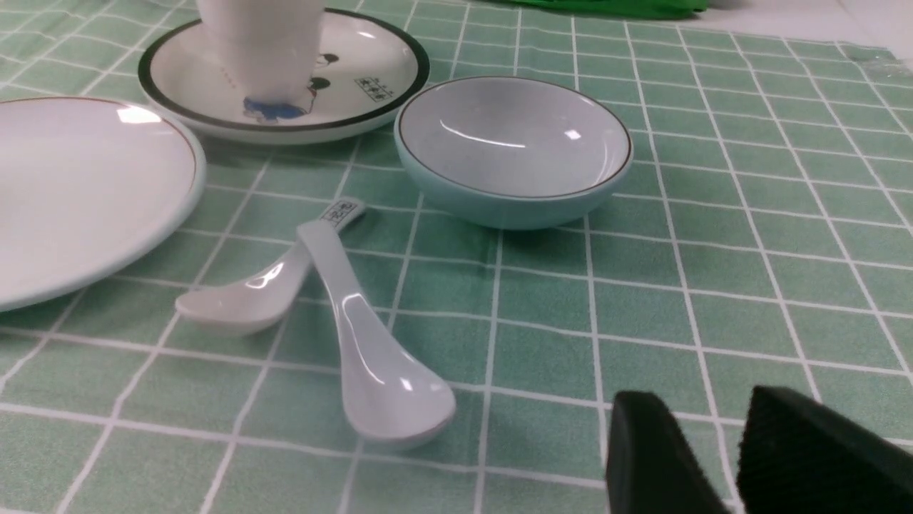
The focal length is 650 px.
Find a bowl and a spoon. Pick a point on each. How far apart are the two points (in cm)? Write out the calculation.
Bowl: pixel (515, 148), depth ~ 42.1 cm
Spoon: pixel (397, 397), depth ~ 24.9 cm
Difference in the image plane ~ 14.0 cm
Depth difference = 42.1 - 24.9 = 17.2 cm
Straight-line distance = sqrt(difference in the image plane**2 + depth difference**2) = sqrt(14.0**2 + 17.2**2) = 22.2 cm
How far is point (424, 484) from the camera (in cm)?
24.1
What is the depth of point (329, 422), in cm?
25.8
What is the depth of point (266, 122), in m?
0.411
